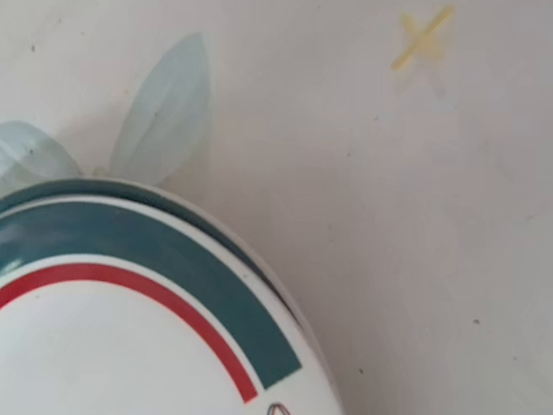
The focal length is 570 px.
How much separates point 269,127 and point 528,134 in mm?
78

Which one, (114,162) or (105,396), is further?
(114,162)

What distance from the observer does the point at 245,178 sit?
0.194 meters

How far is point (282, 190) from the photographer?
19.0 cm

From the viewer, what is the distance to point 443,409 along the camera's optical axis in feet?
0.543

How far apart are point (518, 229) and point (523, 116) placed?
0.101ft

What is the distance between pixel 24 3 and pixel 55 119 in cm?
5.3

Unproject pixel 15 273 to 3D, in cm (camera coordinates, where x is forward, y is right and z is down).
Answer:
(17.7, -8.6, 2.1)

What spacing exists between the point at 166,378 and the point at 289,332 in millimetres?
45

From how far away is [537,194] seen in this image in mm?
168

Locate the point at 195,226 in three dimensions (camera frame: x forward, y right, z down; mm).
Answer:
(156, -23, 6)

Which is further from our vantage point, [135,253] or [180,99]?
[180,99]

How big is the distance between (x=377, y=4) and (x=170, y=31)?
2.97 inches

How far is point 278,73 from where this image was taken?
19.6cm

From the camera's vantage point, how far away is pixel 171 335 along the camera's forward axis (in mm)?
163

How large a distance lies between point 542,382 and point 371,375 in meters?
0.046

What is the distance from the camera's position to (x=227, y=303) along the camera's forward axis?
153 mm

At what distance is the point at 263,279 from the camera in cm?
14.8

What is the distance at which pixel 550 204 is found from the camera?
16.7 centimetres

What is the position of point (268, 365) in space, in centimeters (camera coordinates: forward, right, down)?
(14.7, -0.3, 4.0)
